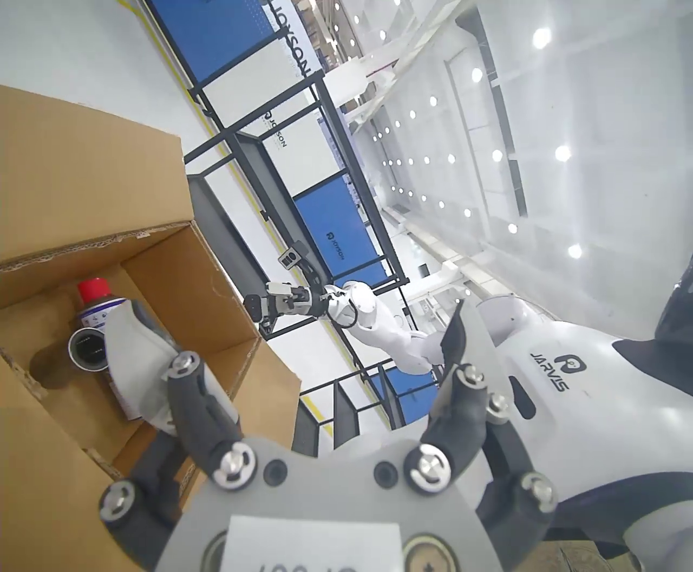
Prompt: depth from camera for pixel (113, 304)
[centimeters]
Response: 30.3

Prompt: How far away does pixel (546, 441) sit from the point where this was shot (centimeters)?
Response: 29.5

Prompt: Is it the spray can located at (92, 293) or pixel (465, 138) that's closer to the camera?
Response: spray can located at (92, 293)

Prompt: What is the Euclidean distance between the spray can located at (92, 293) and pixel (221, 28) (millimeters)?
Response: 3263

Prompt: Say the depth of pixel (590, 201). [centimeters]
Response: 384.9

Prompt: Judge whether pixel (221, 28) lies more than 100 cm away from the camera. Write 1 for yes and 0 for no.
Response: 1

